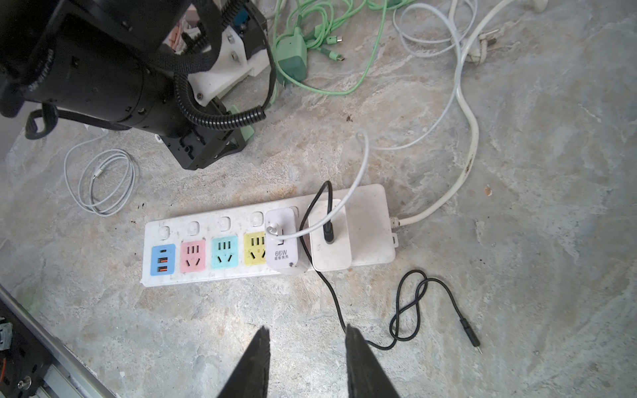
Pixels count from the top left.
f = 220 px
### which way to nudge the arm for the white plug located at (x=282, y=250), left or right
left

### What is the forward (approach-axis) distance from the jaw tips to the white plug located at (x=282, y=250) (m)? Leave out the unit.
0.095

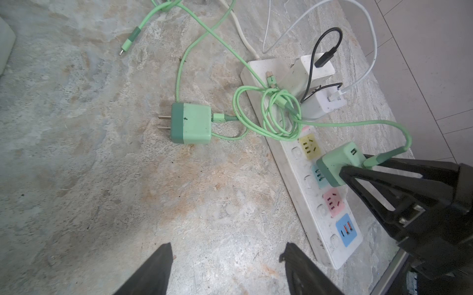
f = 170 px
### which way to nudge the arm for the white power strip located at (x=334, y=235), left or right
right

### What is the forward (approach-axis) distance from the jaw tips to the white power strip located at (x=334, y=235) (m)? Leave out the unit.
0.103

